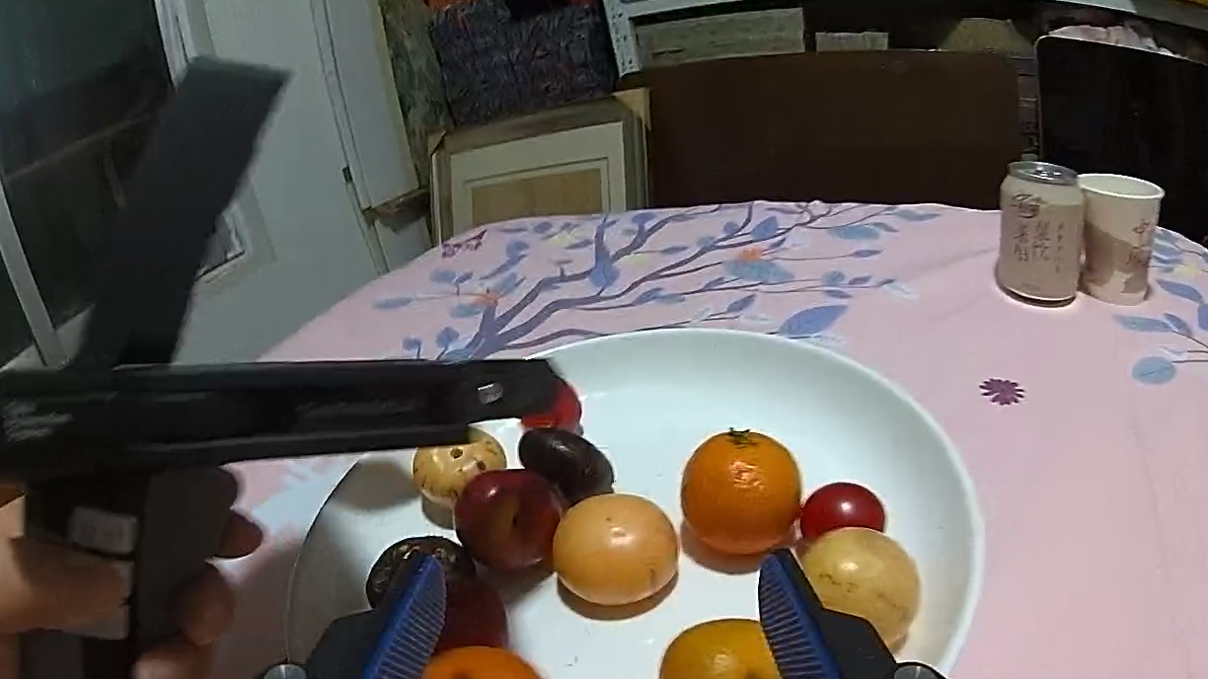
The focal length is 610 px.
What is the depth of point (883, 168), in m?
1.10
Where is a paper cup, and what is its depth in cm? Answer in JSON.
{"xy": [1112, 247], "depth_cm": 30.0}
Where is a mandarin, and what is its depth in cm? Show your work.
Location: (739, 479)
Edges: (741, 430), (741, 555)
Size in pixels = 555 - 430 = 125 px
True size ≈ 4.4 cm
Distance = focal length * true size / size in pixels = 610 * 4.4 / 125 = 21.5 cm
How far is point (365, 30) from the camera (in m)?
1.32
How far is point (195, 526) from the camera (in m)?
0.14
